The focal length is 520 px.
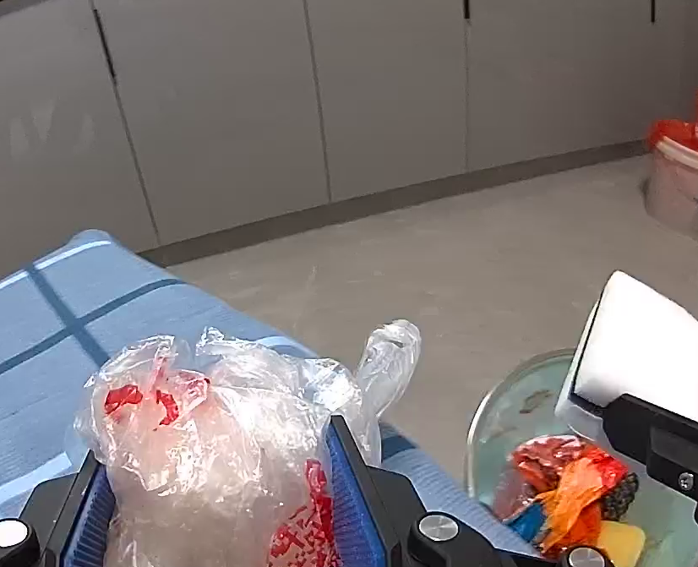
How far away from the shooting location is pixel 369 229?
1324 mm

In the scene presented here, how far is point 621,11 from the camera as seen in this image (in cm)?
128.7

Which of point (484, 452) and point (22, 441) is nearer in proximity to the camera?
point (22, 441)

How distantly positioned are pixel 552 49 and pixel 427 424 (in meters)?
1.066

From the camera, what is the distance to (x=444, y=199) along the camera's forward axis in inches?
56.15

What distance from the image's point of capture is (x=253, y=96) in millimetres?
1055

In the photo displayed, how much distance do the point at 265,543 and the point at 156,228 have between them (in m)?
1.139

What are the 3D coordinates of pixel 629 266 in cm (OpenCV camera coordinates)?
(71.8, -4.7, 117.9)

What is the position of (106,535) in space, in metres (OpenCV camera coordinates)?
(-0.044, 0.049, 0.084)

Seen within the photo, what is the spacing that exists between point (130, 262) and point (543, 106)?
1.324 meters

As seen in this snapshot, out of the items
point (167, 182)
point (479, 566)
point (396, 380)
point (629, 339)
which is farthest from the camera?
point (167, 182)

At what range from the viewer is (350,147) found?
1218mm

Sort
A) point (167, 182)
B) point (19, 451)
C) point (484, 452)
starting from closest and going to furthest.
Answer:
point (19, 451), point (484, 452), point (167, 182)

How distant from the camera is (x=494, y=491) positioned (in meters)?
0.441

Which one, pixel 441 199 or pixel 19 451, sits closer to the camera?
pixel 19 451

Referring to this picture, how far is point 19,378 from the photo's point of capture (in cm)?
27.9

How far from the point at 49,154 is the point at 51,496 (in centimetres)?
107.3

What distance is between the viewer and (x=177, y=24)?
35.60 inches

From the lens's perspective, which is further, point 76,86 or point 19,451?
point 76,86

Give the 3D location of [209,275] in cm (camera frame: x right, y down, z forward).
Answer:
(-32.9, -2.1, 120.2)

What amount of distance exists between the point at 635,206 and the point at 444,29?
771 mm

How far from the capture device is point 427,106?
4.049ft

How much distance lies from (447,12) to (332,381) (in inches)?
47.71
